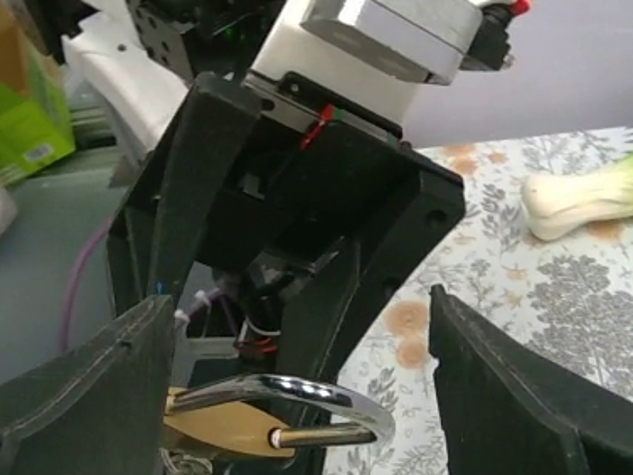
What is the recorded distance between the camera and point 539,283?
58.0cm

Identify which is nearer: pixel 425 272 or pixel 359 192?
pixel 359 192

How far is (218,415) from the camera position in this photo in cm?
22.5

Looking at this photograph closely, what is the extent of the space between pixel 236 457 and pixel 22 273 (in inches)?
25.16

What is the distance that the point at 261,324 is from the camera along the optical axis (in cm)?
58.7

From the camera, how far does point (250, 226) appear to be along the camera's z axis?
0.26 meters

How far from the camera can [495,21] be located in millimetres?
191

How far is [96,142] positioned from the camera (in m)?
1.00

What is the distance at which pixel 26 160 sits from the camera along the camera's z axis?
0.93 metres

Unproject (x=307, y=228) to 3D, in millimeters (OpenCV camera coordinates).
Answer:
(-4, -4, 270)

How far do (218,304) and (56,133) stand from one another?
43.2cm

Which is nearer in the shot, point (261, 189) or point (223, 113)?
point (223, 113)

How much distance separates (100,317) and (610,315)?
489mm

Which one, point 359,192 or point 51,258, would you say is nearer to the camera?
point 359,192

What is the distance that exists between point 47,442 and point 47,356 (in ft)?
2.11

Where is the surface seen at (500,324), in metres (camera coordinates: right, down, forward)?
(0.155, 0.073, 0.559)

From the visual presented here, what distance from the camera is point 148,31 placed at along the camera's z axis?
1.144 ft
